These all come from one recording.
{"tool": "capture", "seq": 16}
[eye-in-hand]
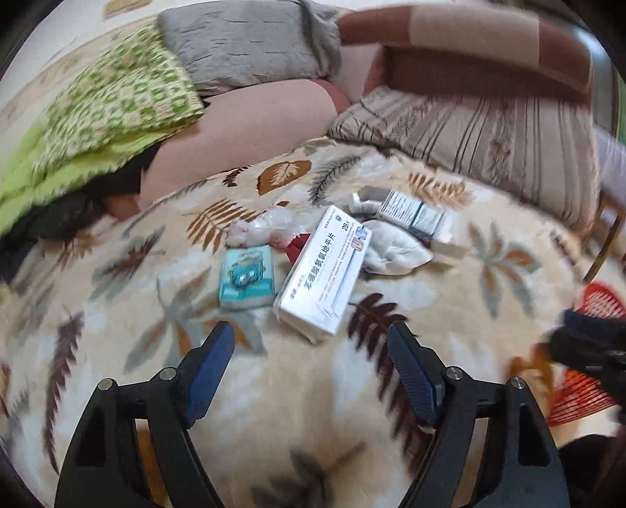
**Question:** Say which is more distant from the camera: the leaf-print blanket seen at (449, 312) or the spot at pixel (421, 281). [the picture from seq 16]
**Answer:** spot at pixel (421, 281)

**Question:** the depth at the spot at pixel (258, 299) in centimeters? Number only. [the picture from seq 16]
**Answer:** 22.2

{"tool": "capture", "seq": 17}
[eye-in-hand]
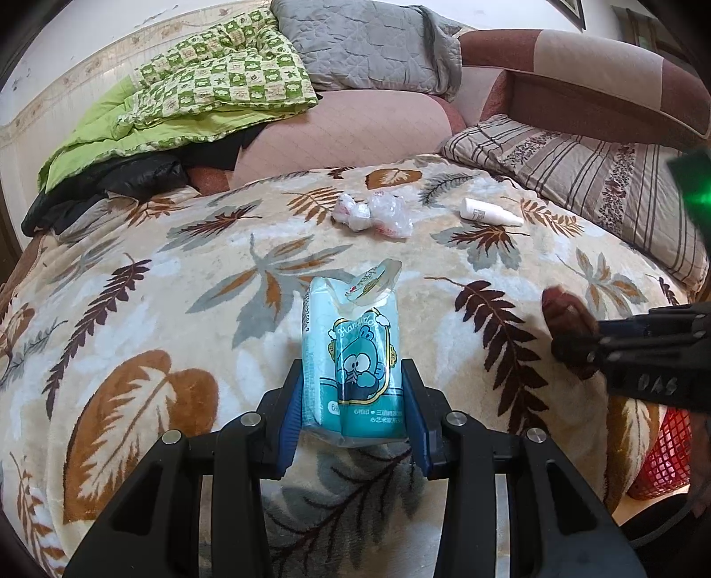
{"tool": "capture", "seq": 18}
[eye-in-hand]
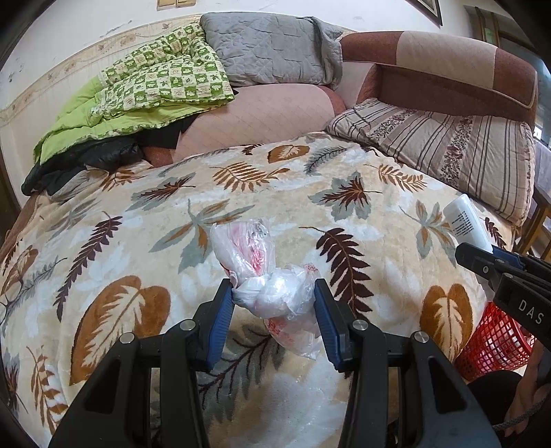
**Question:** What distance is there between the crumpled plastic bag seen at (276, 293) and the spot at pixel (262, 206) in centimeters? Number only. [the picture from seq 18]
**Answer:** 25.8

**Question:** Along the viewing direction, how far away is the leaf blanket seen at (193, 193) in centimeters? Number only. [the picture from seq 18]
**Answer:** 36.6

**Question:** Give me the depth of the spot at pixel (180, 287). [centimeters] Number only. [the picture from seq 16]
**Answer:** 24.6

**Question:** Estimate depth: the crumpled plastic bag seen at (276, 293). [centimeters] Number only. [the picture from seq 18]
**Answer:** 9.6

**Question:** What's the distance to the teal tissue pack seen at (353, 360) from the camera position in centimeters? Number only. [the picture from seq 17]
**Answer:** 10.8

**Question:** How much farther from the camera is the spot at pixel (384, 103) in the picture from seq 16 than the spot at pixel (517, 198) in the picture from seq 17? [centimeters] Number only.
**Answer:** 18.7

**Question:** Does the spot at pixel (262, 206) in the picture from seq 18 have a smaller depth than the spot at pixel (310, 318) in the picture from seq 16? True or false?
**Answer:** false

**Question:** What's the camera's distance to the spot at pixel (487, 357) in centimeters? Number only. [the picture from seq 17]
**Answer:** 16.7

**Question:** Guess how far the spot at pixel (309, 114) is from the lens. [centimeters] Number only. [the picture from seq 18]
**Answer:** 69.2

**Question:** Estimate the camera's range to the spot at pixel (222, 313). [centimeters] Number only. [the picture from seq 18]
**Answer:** 8.5

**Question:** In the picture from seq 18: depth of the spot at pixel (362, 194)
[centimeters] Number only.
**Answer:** 37.6

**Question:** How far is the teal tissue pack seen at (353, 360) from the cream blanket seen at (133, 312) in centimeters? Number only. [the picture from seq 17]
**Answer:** 23.0

